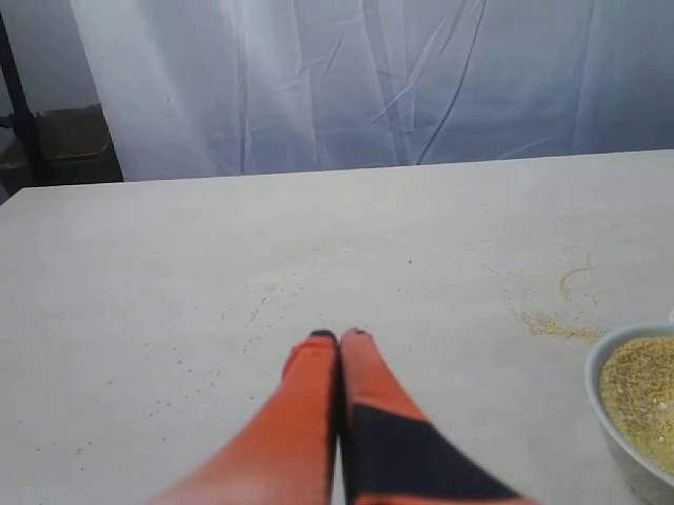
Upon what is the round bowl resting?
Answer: The bowl is resting on a pale tabletop.
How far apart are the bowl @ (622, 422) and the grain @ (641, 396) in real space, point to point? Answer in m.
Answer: It comes to 0.032 m.
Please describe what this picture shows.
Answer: The picture shows an orange and black gripper over a pale table, with a partly visible bowl of yellowish-brown granular material on the right, some similar granules scattered on the table, and a light plastic-like sheet behind it.
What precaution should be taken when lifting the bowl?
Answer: The bowl should be kept level and moved slowly so that its loose, grain-like contents do not spill.
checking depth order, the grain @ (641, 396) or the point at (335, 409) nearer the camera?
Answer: The closer one is the point at (335, 409).
